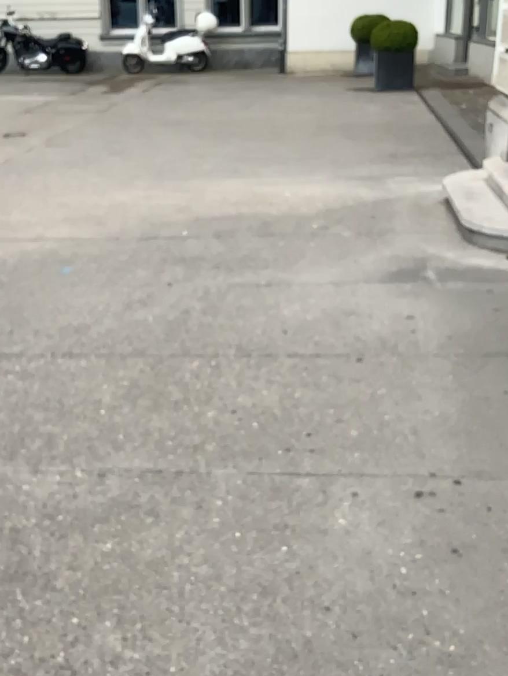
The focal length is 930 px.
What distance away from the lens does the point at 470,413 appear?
3650 mm

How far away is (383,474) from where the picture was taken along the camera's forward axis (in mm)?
3202

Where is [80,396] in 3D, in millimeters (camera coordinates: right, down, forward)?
(-735, 247, 3929)

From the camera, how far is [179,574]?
2655 millimetres

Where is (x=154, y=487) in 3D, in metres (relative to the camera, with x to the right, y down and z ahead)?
(-0.34, 0.51, 3.16)

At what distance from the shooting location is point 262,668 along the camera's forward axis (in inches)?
88.7

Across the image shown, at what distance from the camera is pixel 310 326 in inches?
183

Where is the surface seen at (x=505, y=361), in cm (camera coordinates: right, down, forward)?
(111, 10, 415)

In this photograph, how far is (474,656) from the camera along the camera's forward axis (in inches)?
89.8

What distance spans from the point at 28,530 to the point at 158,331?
188cm

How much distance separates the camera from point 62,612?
249 centimetres

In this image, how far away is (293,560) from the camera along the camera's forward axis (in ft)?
8.87

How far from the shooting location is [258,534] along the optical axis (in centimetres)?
285
